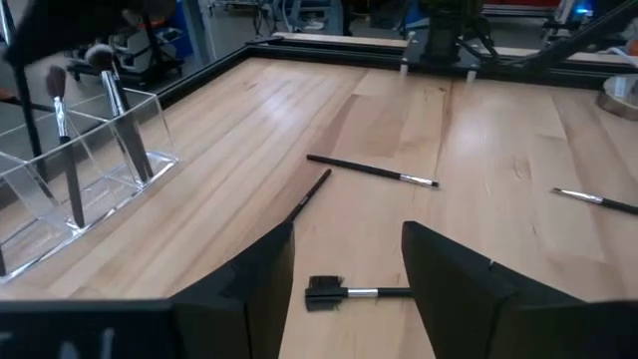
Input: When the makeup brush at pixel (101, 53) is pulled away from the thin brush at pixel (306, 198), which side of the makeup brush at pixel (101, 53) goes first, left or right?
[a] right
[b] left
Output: [b] left
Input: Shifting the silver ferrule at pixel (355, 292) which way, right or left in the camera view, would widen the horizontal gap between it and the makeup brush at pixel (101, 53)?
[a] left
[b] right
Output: [b] right
